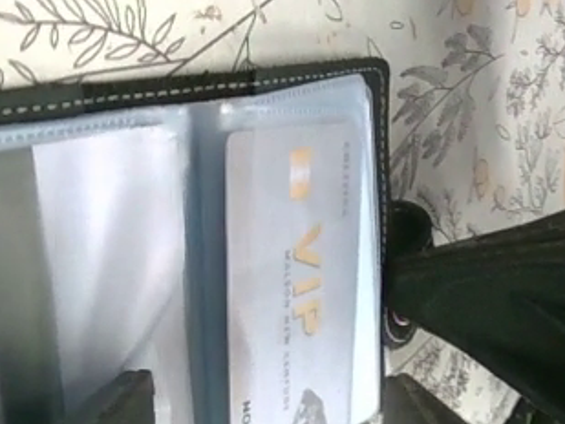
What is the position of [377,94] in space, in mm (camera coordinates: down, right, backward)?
(-31, 26, -215)

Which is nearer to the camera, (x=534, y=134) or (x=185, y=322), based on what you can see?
(x=185, y=322)

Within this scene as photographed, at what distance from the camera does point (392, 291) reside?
0.225 metres

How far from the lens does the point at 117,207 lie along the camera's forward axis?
0.140 meters

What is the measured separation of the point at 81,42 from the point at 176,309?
0.053 m

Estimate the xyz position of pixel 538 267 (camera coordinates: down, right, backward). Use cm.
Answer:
(1.5, 6.7, -20.6)

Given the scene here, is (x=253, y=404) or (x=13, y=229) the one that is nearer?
(x=13, y=229)

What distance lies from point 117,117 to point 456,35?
148mm

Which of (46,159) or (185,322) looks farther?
(185,322)

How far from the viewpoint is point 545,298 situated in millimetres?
209

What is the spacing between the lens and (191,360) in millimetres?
161

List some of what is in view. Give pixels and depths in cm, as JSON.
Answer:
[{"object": "open card holder", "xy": [48, 278], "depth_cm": 12.9}]

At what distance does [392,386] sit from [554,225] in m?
0.104

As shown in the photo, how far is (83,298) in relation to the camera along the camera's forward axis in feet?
0.445

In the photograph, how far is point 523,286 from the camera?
0.210m

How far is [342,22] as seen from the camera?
0.209 meters

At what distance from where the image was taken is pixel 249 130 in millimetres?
165

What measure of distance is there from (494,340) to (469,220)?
68 mm
